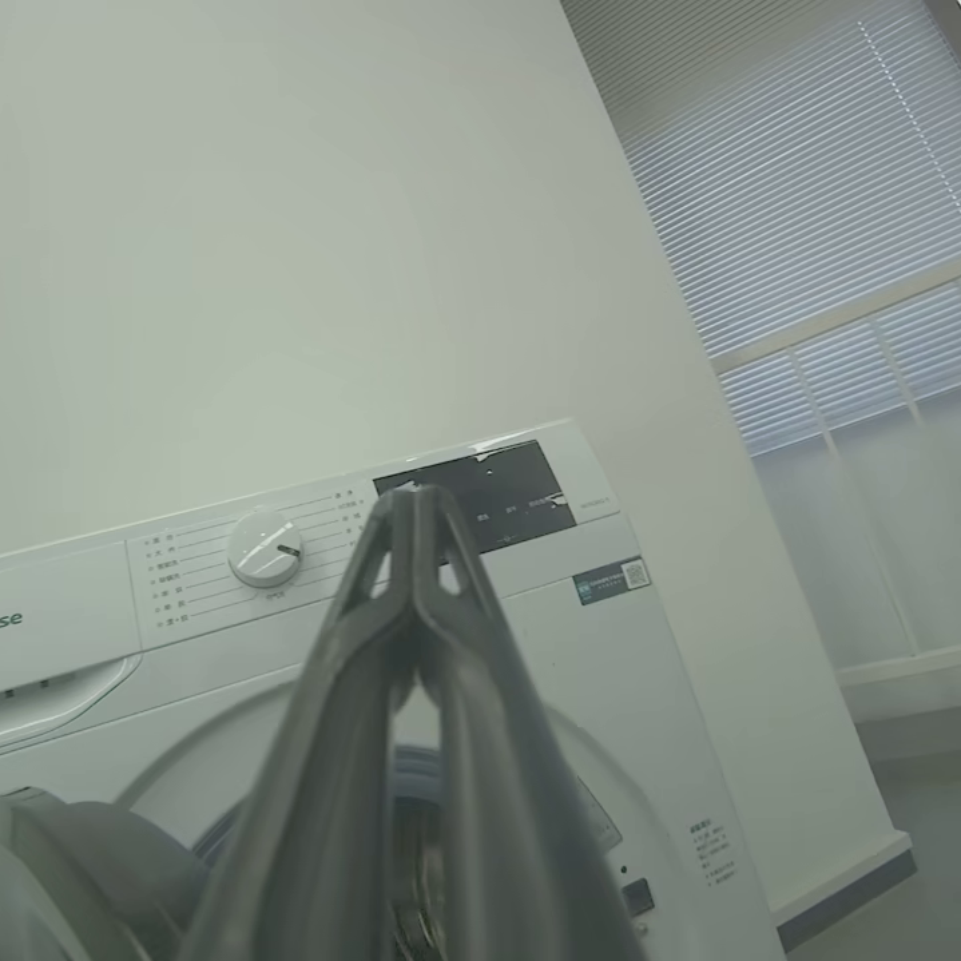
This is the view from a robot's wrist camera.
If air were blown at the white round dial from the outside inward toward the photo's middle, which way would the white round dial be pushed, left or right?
right
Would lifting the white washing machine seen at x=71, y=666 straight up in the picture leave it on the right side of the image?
no
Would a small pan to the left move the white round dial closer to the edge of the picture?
no
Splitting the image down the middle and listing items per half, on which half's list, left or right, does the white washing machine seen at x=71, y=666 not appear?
right
